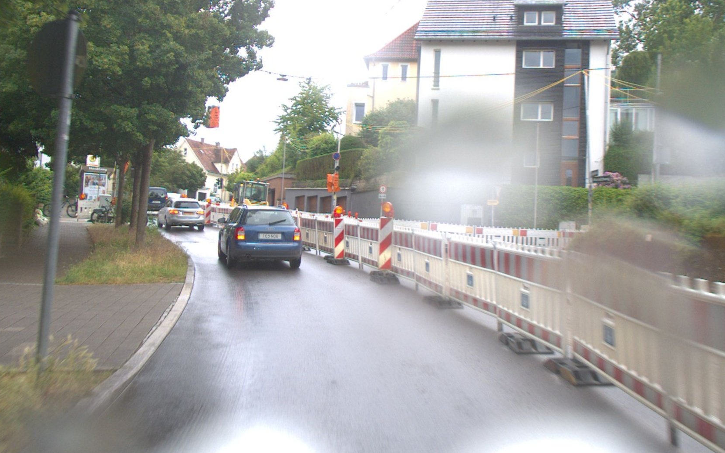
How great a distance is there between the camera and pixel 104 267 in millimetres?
14248

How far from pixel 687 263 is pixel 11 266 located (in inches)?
618

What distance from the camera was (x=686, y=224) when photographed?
17529 mm

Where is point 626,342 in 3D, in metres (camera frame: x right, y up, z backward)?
(2.08, -0.87, -5.47)

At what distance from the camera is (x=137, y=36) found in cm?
1555

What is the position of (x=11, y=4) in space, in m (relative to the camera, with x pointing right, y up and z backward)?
(-2.40, 1.46, -4.89)

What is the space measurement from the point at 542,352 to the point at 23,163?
18.8 meters

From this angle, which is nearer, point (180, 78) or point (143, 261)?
point (143, 261)

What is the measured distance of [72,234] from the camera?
87.3 ft

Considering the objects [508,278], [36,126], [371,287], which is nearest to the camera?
[508,278]

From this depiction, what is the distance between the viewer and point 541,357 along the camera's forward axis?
7157mm

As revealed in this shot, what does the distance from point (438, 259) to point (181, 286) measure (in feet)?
15.1

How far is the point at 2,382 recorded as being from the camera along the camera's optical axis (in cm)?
578

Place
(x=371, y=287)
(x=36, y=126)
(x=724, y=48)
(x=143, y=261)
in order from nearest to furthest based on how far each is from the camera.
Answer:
(x=371, y=287) → (x=143, y=261) → (x=36, y=126) → (x=724, y=48)

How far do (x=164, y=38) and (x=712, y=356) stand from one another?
14.1 meters

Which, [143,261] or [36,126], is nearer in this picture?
[143,261]

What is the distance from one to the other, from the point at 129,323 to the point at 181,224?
2488cm

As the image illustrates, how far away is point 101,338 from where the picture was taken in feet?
25.6

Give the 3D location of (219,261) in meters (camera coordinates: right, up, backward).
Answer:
(-3.65, -0.84, -18.18)

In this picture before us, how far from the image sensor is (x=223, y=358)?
7.06 m

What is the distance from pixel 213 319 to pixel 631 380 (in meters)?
5.54

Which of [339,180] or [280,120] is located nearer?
[339,180]

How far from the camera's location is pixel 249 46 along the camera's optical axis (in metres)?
18.0
